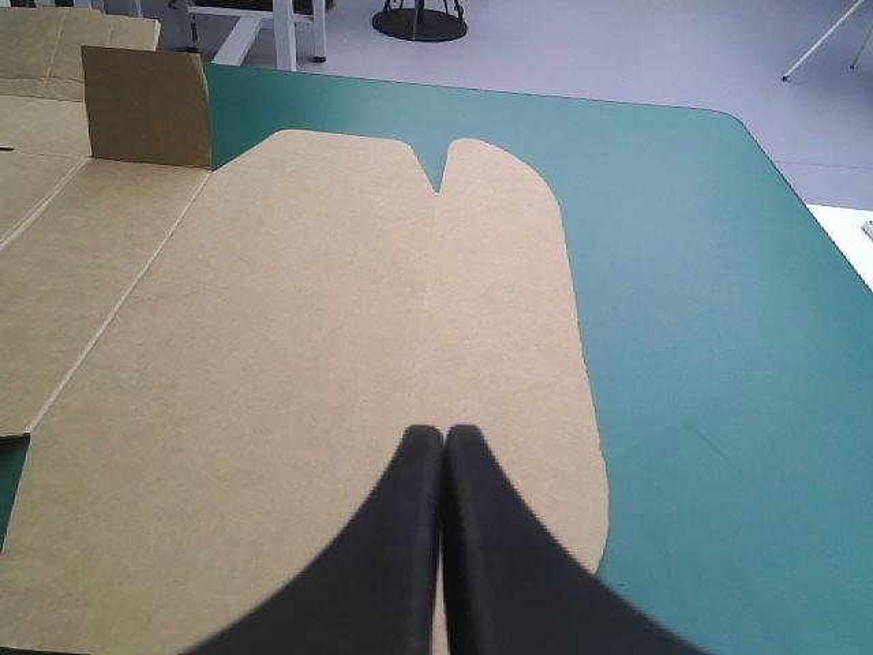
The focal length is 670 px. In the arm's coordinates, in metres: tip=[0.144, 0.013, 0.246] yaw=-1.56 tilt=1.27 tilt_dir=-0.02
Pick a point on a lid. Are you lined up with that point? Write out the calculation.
Lid: pixel (315, 341)
Spot straight below the gripper: below the picture
Offset right in the picture ~ -0.056 m
Offset up in the picture ~ 0.212 m
Picture right, in the arm's axes = (cos(yaw), sin(yaw)) = (cos(-1.56), sin(-1.56)) = (0.011, -1.000)
Picture up, in the arm's axes = (-sin(yaw), cos(yaw)) = (1.000, 0.011)
Move = offset right * picture right + offset up * picture up = -0.056 * (0.011, -1.000) + 0.212 * (1.000, 0.011) = (0.211, 0.058) m
Goal = tip + move = (0.144, 0.013) + (0.211, 0.058) = (0.355, 0.071) m
Length of the move = sqrt(0.211**2 + 0.058**2) = 0.219 m
Lined up (within 0.02 m)? 0.219 >= 0.02, so no
